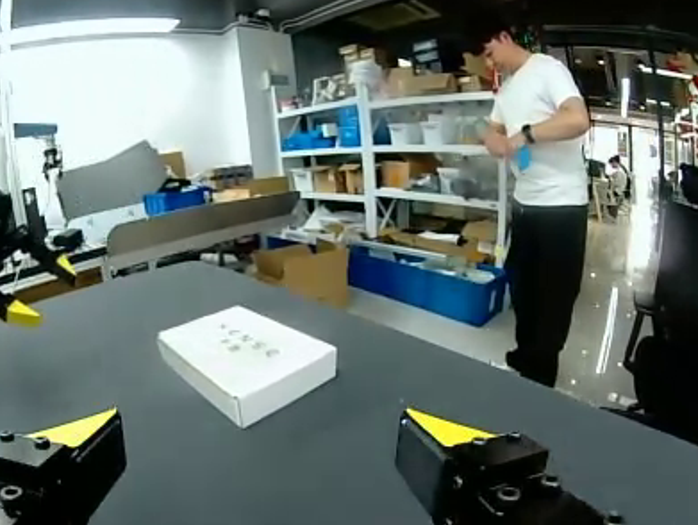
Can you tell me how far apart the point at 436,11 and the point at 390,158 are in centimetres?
202.5

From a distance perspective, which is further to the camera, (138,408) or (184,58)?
(184,58)

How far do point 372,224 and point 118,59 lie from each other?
2.870 m

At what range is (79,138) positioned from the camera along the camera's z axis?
260.9 centimetres

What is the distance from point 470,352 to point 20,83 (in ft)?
13.182

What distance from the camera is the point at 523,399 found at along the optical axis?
378 millimetres

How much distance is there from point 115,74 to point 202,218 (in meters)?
2.146

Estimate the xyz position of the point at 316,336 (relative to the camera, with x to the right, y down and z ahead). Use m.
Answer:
(-0.045, 0.107, 0.538)

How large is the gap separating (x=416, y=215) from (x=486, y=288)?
143.0cm

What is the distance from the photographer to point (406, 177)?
114.20 inches

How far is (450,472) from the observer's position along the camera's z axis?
0.252 feet

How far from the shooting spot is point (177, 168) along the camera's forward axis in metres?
3.258

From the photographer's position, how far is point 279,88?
147.04 inches

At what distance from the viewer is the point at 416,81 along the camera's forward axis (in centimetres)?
249.4

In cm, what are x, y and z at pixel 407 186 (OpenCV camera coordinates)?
(47.6, -59.2, 290.8)

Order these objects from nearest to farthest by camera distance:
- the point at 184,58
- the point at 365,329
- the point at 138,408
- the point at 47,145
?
the point at 138,408 < the point at 365,329 < the point at 47,145 < the point at 184,58

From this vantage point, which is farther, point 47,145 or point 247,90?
point 247,90

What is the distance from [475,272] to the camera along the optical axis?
2360mm

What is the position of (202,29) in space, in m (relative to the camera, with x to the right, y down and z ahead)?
(-1.364, -2.477, 3.169)

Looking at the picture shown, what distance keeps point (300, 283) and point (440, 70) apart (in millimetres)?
1741

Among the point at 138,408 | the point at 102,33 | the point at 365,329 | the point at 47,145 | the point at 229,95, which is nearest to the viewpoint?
the point at 138,408

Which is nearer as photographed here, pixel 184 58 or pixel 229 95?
pixel 184 58

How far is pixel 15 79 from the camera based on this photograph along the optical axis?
6.611 ft
